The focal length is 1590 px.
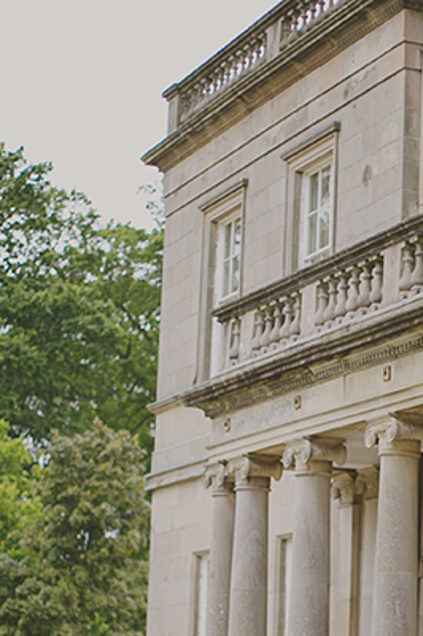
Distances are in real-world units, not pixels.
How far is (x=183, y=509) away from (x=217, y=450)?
16.8ft

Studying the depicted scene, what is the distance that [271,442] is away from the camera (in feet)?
54.3

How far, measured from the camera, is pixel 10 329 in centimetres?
4166

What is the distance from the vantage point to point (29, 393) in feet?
141

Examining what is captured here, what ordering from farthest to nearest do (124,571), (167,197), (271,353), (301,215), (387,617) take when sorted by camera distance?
(124,571)
(167,197)
(301,215)
(271,353)
(387,617)

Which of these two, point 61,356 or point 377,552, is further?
point 61,356

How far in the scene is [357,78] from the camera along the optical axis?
19093 mm

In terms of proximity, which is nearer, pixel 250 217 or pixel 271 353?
pixel 271 353

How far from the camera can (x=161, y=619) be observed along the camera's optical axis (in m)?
23.1

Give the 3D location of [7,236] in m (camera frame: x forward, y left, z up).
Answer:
(43.75, 5.50, 2.18)

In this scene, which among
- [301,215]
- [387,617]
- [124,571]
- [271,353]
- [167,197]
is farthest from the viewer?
[124,571]

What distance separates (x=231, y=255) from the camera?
74.3ft

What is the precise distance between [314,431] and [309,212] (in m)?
5.28

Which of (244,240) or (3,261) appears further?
(3,261)

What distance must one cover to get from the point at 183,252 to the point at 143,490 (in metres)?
14.9

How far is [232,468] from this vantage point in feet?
57.0

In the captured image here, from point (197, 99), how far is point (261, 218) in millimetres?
3264

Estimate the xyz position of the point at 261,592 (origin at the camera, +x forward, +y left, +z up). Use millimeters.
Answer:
(16702, -525, -2907)

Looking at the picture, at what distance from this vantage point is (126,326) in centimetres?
4434

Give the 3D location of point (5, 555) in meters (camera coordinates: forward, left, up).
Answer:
(36.62, 4.74, -5.47)

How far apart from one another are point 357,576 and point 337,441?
2.42m

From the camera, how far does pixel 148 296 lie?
45348 mm

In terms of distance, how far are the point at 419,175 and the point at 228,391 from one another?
3.21 meters
